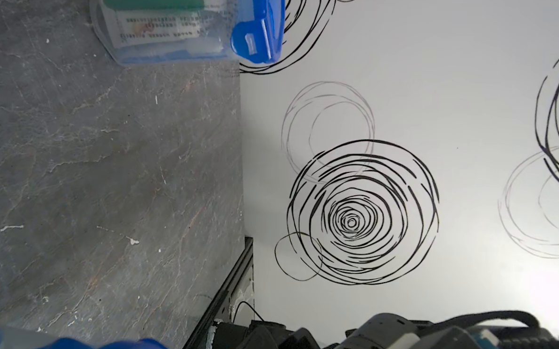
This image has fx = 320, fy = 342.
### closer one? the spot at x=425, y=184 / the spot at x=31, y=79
spot at x=31, y=79

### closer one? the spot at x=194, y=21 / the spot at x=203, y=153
spot at x=194, y=21

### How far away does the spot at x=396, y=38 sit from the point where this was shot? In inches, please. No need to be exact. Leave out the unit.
26

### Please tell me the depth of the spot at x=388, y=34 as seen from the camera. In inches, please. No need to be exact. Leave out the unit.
26

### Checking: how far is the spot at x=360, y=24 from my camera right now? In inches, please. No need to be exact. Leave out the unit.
26

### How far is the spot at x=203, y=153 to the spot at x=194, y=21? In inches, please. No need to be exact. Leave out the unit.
10

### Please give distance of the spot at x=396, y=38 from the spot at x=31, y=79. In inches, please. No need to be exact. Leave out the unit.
25

